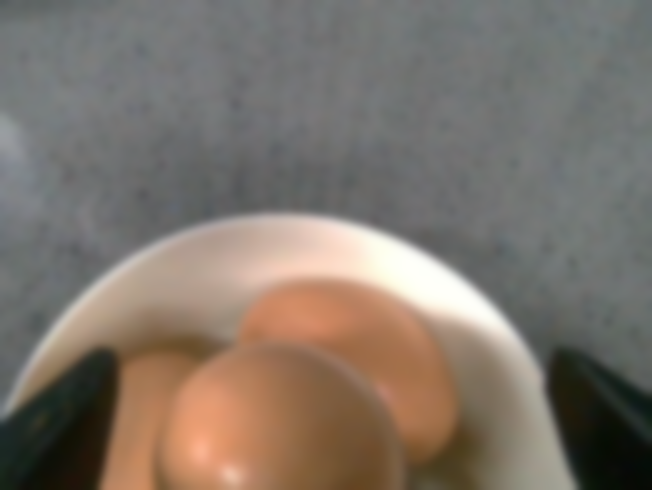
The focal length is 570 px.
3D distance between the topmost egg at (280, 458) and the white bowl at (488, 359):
6 centimetres.
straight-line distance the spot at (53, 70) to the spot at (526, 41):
20 centimetres.
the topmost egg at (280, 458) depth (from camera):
8 centimetres.
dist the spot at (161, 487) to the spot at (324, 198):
13 centimetres.
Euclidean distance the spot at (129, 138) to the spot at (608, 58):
20 centimetres.
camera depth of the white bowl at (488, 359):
13 centimetres.
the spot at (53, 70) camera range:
22 centimetres.
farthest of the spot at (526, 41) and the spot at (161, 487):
The spot at (526, 41).
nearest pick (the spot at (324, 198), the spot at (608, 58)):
The spot at (324, 198).
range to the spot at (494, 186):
21 centimetres.
